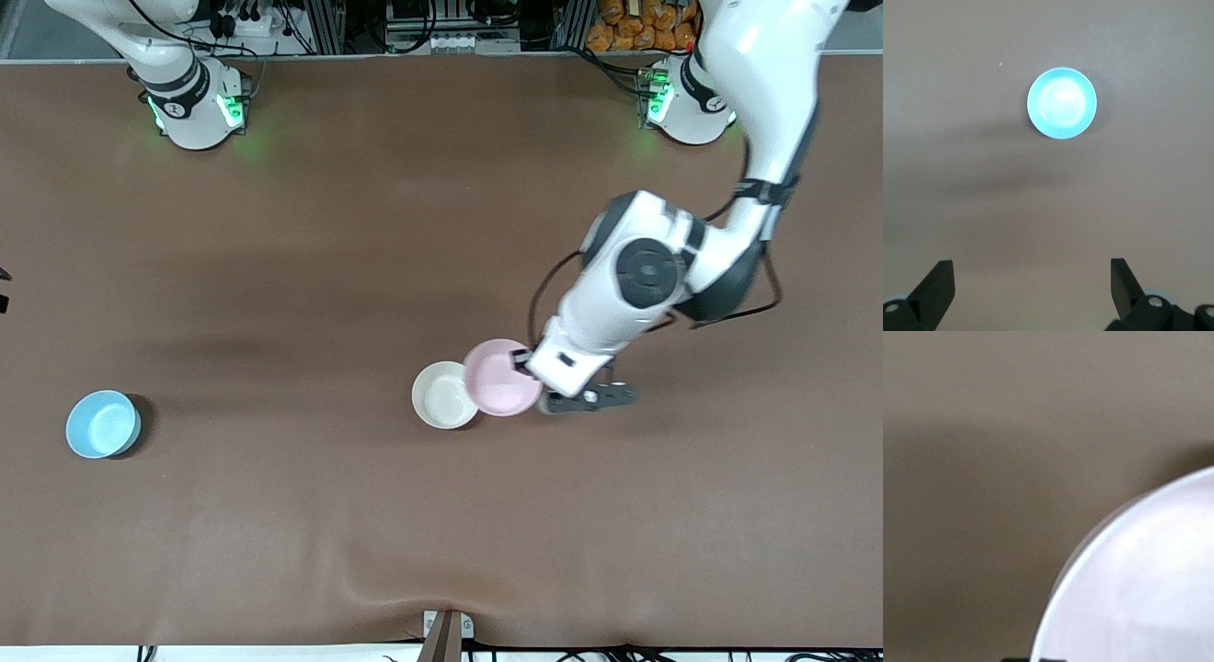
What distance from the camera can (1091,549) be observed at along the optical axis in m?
0.160

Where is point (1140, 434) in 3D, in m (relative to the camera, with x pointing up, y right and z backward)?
(0.029, 0.044, -0.308)

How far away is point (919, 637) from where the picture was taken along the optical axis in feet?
1.025

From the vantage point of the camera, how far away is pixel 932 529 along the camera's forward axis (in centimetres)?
30.4

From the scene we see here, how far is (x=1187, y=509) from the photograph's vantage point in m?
0.191

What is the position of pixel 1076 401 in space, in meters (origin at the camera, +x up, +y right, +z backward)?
(0.044, 0.013, -0.302)

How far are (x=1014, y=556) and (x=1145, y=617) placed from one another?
0.124 meters

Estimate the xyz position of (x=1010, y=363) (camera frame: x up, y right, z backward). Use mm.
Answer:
(60, -17, -295)

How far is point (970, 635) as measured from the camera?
1.034 feet

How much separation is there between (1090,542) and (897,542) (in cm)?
16.2

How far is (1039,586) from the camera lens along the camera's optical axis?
1.034 ft

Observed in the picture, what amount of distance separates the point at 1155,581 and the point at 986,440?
0.431ft

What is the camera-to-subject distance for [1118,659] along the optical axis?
195 mm

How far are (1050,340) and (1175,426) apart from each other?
0.236ft

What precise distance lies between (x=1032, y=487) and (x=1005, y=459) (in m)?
0.018

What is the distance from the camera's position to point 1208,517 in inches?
7.55

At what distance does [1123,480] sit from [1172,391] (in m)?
0.048

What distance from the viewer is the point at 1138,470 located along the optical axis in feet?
1.021
